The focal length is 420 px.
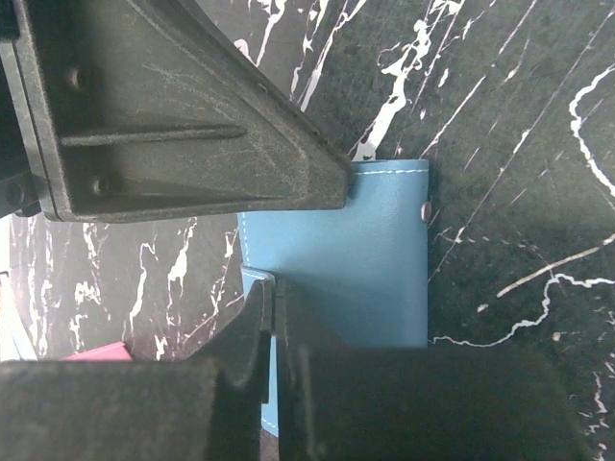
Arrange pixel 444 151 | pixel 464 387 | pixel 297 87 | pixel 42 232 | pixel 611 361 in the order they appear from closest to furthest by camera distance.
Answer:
pixel 464 387 → pixel 611 361 → pixel 444 151 → pixel 297 87 → pixel 42 232

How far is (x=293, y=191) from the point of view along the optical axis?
123 mm

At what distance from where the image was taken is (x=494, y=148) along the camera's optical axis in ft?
0.401

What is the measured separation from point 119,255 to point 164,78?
0.747ft

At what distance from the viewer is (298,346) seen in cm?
8.4

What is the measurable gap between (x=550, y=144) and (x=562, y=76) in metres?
0.017

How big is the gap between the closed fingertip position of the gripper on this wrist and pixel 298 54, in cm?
9.2

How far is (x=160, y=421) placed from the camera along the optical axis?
0.030 m

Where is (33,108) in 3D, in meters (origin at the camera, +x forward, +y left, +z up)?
(0.103, 0.071, 0.032)

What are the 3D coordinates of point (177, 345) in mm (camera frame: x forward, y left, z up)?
(264, 84, -74)

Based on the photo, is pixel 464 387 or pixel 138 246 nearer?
pixel 464 387

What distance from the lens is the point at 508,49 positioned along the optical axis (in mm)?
116

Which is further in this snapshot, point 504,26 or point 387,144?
point 387,144

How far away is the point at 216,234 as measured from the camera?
0.218 metres

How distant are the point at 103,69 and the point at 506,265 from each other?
12.7 centimetres

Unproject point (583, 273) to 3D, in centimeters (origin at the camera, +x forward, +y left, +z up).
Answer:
(11.2, -7.2, -1.1)

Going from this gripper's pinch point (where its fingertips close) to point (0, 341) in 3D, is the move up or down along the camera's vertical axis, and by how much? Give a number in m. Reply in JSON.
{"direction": "down", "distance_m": 0.185}

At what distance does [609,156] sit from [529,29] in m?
0.039

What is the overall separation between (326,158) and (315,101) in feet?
0.174

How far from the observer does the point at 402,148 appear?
0.141m

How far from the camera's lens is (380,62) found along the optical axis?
0.142 m

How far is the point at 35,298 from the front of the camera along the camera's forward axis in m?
0.502

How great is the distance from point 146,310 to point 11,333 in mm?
535

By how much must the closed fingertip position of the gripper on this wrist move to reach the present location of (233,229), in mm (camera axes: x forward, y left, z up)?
(60, 21, 20)

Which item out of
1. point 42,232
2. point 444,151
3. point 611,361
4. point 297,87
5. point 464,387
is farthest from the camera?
point 42,232

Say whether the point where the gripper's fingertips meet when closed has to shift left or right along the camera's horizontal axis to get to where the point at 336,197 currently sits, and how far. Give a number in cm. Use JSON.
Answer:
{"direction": "right", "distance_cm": 2.5}

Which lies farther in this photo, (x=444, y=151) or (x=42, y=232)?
(x=42, y=232)
